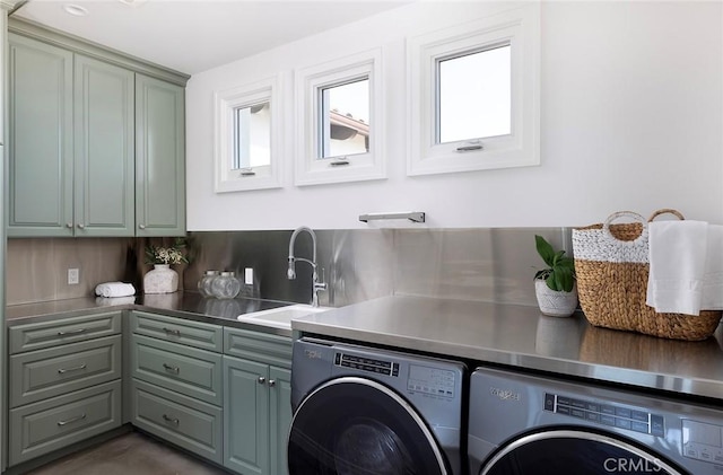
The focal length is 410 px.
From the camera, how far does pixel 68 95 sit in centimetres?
255

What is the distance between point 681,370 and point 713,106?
1.10 m

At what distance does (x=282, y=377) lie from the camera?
1.94 metres

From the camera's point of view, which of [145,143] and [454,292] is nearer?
[454,292]

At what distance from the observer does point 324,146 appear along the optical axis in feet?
8.52

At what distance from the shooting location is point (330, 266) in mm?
2490

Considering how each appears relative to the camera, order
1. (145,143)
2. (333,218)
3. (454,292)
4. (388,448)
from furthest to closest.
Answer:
(145,143), (333,218), (454,292), (388,448)

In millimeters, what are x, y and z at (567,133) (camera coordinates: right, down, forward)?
(903, -455, 1809)

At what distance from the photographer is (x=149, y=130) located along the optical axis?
2.98m

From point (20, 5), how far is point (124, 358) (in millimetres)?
2042

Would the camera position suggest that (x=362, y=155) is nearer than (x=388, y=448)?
No

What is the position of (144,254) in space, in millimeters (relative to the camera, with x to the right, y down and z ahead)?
(-1739, 136, 3301)

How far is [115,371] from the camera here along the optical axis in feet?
8.43

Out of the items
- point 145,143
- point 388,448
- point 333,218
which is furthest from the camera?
point 145,143

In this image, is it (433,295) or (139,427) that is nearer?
(433,295)

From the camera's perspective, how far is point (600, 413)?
101 cm

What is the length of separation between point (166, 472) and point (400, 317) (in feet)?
5.42

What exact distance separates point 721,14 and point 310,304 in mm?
2309

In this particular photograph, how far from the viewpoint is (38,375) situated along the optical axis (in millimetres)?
2250

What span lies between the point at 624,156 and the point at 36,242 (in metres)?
3.40

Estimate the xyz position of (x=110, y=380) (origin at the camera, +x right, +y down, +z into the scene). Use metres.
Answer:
(-1.55, 0.88, 2.54)

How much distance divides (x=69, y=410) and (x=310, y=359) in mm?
1777

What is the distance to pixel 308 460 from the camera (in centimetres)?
151
